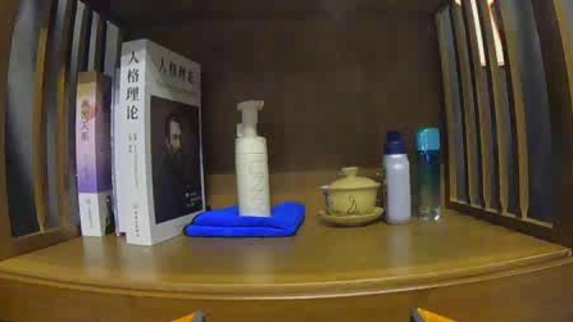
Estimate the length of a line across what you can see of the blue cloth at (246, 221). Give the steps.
Real size ~ 15.0 cm
Edge pixels: (186, 227), (303, 217)
Apparent size = sqrt((303 - 186)**2 + (227 - 217)**2) = 117 px
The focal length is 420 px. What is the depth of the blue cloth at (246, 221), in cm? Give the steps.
Depth = focal length * real size / apparent size = 420 * 15.0 / 117 = 53.8 cm
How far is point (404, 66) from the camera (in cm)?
69.0
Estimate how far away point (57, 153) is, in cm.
45.0
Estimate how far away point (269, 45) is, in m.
0.68
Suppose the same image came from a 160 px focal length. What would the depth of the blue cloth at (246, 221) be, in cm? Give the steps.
Depth = focal length * real size / apparent size = 160 * 15.0 / 117 = 20.5 cm
